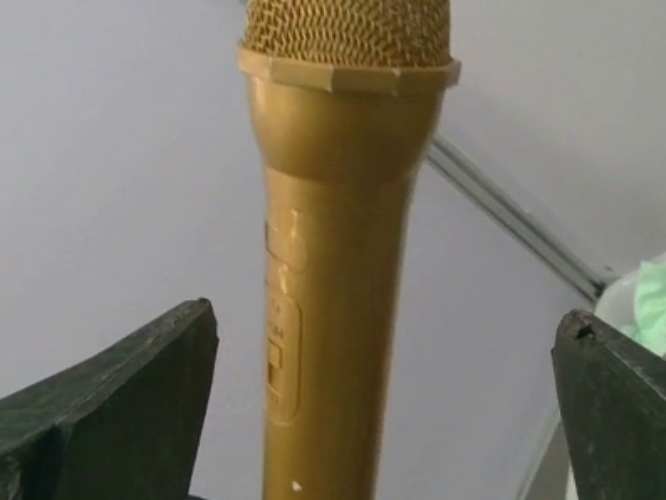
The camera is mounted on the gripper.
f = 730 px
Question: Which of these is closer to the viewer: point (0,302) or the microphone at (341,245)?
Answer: microphone at (341,245)

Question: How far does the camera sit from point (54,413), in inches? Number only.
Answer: 3.6

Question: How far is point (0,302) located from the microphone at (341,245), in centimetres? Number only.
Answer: 64.9

